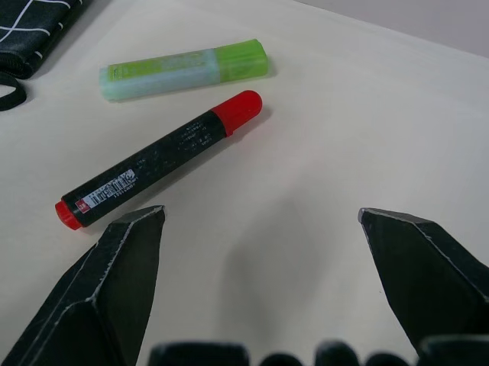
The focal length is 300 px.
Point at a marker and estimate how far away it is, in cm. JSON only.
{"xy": [160, 159], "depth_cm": 16.0}
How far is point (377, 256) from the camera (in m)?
0.093
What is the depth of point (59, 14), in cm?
22.4
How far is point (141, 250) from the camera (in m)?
0.078
